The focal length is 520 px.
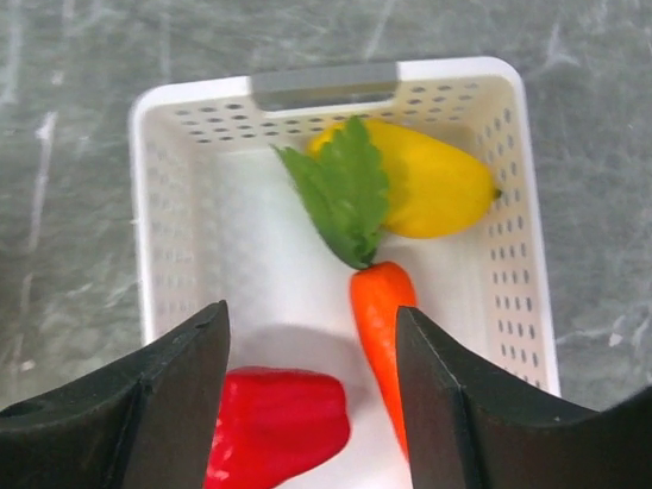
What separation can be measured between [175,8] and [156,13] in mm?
14

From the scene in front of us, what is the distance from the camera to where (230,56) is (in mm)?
364

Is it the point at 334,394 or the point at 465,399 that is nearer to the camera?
the point at 465,399

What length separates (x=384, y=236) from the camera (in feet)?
1.144

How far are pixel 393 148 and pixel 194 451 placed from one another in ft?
0.710

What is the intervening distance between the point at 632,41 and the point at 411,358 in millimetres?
352

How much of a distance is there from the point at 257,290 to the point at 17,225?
174 millimetres

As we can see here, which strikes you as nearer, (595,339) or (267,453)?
(267,453)

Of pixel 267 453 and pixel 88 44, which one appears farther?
pixel 88 44

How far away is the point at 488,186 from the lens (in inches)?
11.57

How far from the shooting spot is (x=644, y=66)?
356 millimetres

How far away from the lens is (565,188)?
0.350 meters

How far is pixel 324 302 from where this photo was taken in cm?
34.5

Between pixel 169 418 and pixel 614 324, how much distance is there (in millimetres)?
334

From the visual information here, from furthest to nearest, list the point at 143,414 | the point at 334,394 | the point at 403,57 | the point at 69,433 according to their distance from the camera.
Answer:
1. the point at 403,57
2. the point at 334,394
3. the point at 143,414
4. the point at 69,433

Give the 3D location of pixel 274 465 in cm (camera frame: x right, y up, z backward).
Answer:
(-2.8, -11.8, -27.4)

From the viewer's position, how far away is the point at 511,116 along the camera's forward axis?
278 millimetres

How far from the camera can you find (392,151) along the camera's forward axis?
29.1 centimetres

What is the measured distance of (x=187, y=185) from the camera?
1.123 ft

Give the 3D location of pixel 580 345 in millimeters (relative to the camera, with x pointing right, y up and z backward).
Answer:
(170, -68, -342)

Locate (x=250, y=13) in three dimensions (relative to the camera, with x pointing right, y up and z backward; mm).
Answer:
(-53, 163, -366)

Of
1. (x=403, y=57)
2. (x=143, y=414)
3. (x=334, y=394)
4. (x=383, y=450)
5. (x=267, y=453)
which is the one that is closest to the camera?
(x=143, y=414)

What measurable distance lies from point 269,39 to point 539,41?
18.9 centimetres
